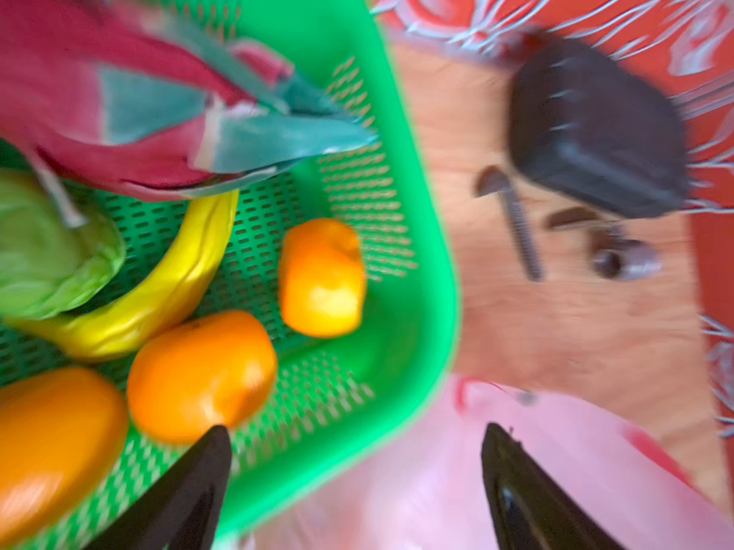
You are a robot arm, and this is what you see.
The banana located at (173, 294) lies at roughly 18 cm from the camera.
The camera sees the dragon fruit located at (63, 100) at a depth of 11 cm.
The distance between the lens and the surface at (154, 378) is 15 cm.
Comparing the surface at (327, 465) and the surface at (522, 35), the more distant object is the surface at (522, 35).
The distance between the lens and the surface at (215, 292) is 21 cm.
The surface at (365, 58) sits 18 cm from the camera.
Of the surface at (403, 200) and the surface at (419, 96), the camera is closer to the surface at (403, 200).
